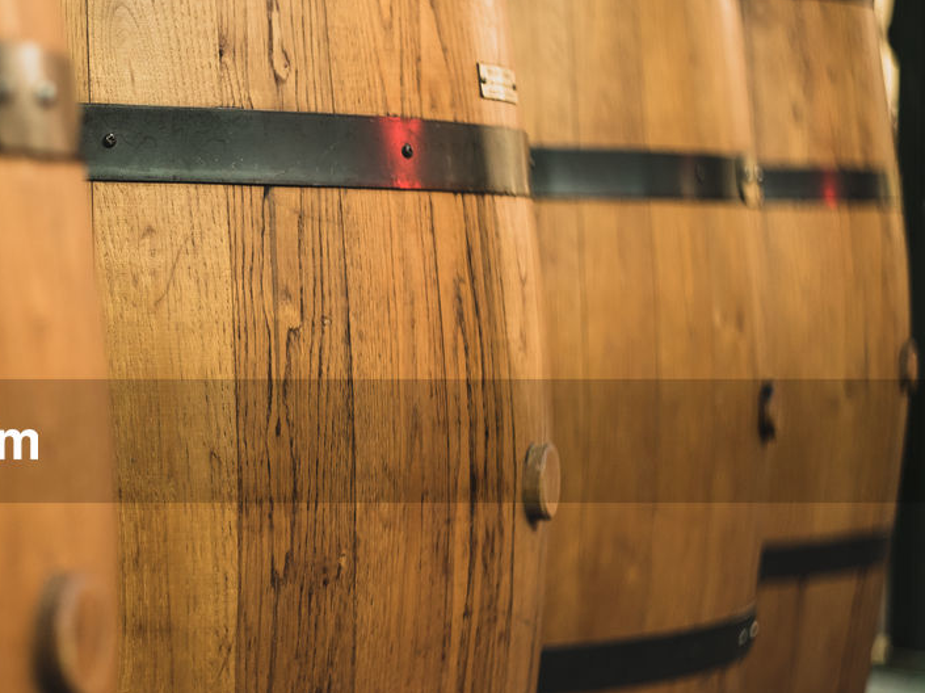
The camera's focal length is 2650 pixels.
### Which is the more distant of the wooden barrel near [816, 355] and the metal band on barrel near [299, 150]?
the wooden barrel

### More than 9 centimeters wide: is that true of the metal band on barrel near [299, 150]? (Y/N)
N

